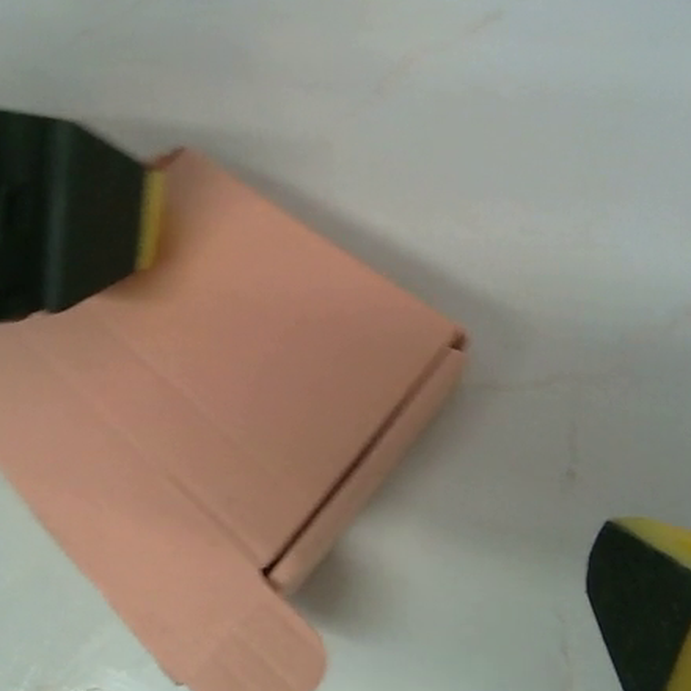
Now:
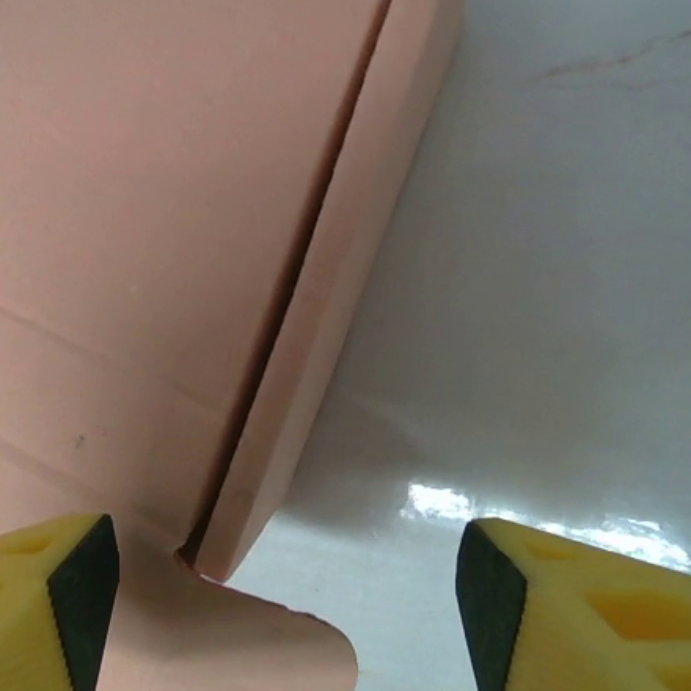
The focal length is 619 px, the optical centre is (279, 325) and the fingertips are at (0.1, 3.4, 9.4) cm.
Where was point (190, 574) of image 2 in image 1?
[264, 583]
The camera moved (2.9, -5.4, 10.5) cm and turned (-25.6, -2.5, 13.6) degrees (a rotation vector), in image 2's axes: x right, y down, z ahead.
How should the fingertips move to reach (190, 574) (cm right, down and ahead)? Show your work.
Match in image 1: (264, 583)
Lens distortion: small
With the camera's turn undone = (264, 583) rotated by (25.6, 2.5, -13.6) degrees = (316, 289)
Parallax in y = 289 - 574 = -285 px
Pixels from centre = 289 - 325 = -36 px
Depth = (focal length * move down - pixels from centre * move ahead) / parallax = (619 * (-5.4) - (-36) * 10.5) / (-285) = (-3342.6 - (-378)) / (-285) = -2964.6 / (-285) = 10.4 cm
Right of the camera = (x - centre x) * depth / focal length = (190 - 279) * 10.4 / 619 = -1.5 cm
Down from the camera = (y - centre y) * depth / focal length = (574 - 325) * 10.4 / 619 = 4.2 cm
From the fingertips = (right, down, depth) - fingertips = (-1.5, 4.2, 10.4) - (0.1, 3.4, 9.4) = (-1.6, 0.8, 1.0) cm
Between the fingers? maybe
